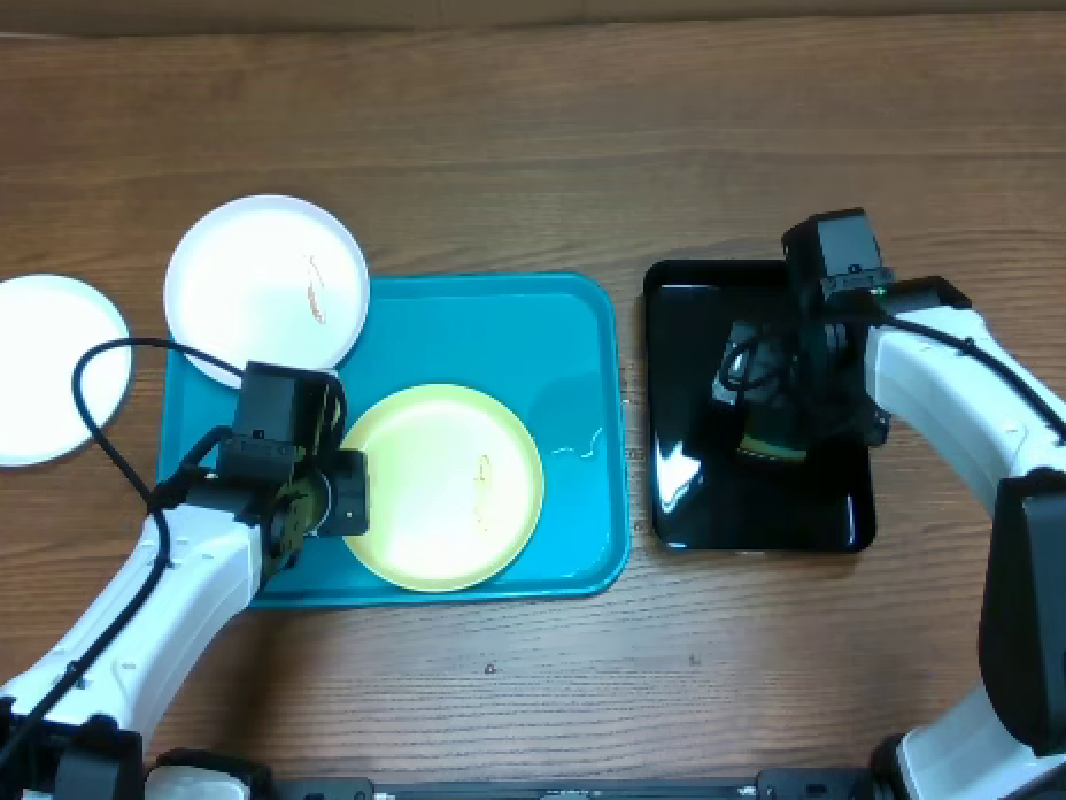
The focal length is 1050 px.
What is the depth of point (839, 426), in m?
0.82
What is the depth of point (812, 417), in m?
0.82
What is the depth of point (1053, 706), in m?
0.46
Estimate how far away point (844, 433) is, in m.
0.83
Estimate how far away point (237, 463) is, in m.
0.68
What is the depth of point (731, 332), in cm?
85.6
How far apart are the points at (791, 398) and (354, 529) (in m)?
0.35
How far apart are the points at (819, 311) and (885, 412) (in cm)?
14.4
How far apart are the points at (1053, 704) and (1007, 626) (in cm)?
4.0
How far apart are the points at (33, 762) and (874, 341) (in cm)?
50.0
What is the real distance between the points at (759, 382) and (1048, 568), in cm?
38.3
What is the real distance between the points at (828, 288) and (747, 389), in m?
0.14
